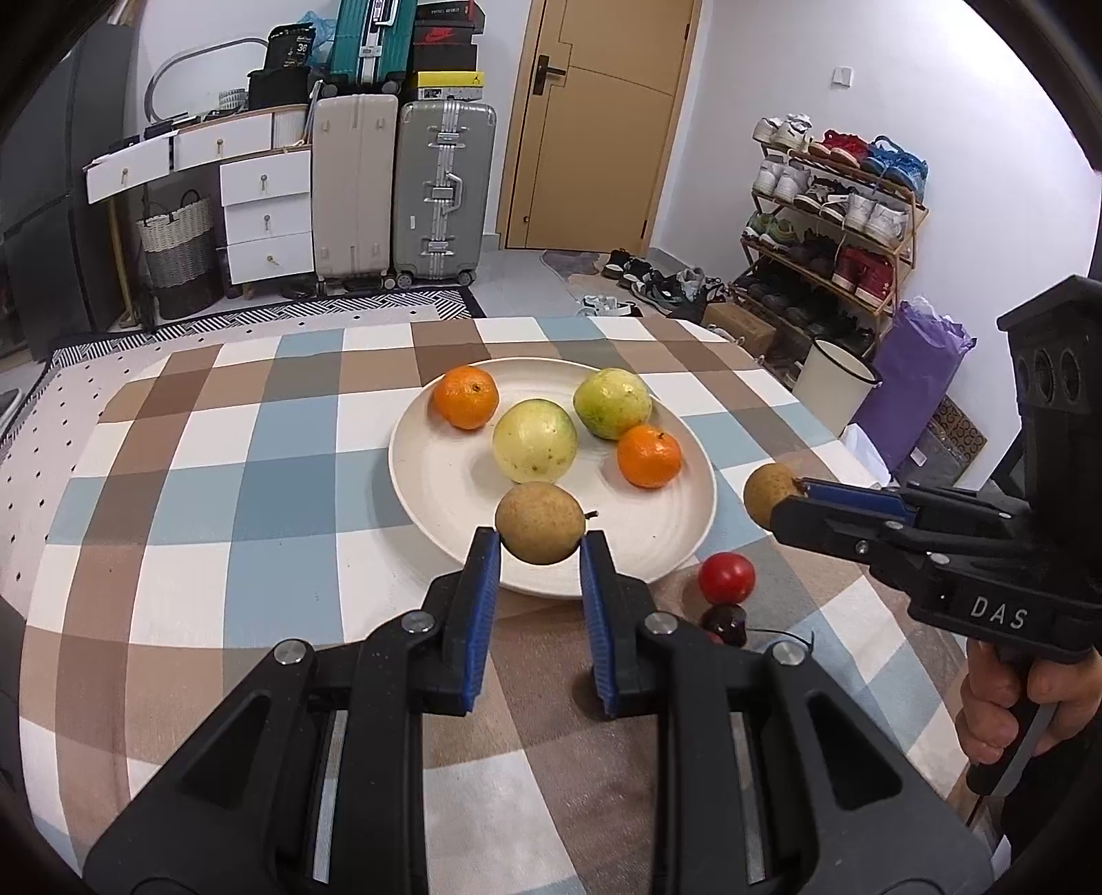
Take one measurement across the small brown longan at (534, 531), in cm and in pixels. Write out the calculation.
Real size ~ 2.6 cm
Opposite edges: (521, 561), (556, 486)
Size in pixels = sqrt((556 - 521)**2 + (561 - 486)**2) = 83 px
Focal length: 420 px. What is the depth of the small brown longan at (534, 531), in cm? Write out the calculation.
Distance from the camera = focal length * real size / size in pixels = 420 * 2.6 / 83 = 13.2 cm
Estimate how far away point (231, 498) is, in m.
0.26
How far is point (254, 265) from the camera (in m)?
1.55
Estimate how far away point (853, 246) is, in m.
1.36
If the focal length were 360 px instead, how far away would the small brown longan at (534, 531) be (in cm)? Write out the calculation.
Distance from the camera = focal length * real size / size in pixels = 360 * 2.6 / 83 = 11.3 cm
